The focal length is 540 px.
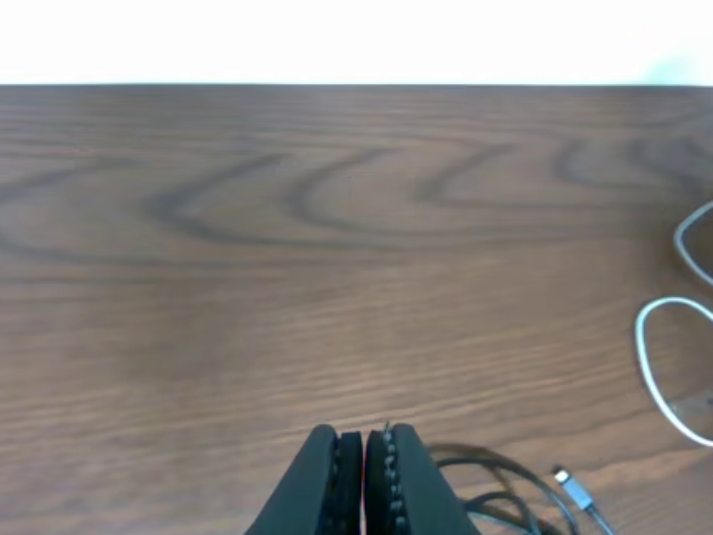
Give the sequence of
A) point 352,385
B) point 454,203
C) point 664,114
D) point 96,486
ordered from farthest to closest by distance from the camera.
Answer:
1. point 664,114
2. point 454,203
3. point 352,385
4. point 96,486

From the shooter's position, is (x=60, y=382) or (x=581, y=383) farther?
(x=581, y=383)

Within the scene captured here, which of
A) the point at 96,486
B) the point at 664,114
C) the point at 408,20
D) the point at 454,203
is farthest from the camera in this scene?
the point at 664,114

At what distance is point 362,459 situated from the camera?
0.09m

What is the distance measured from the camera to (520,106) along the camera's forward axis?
485 mm

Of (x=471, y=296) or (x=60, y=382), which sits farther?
(x=471, y=296)

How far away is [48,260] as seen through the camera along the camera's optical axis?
32.9 cm

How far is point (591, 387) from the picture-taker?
39.7 cm

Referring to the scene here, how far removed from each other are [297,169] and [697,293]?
359 millimetres

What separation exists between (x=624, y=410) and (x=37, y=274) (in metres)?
0.41

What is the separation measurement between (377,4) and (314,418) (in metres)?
0.28

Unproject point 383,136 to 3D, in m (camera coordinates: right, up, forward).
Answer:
(0.022, 0.106, 0.431)

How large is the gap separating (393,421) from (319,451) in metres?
0.28

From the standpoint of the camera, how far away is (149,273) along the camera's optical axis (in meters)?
0.34

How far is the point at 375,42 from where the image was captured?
0.41m

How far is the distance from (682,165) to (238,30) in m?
0.43

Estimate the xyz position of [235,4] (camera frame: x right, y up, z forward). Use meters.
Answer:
(-0.078, 0.170, 0.345)

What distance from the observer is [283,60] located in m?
0.40

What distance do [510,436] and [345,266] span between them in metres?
0.16

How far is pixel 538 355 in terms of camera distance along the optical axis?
0.40m

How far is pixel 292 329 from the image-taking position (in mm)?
354

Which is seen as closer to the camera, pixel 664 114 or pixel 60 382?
pixel 60 382

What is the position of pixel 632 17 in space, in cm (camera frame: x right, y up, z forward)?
(23.2, 21.0, 44.2)
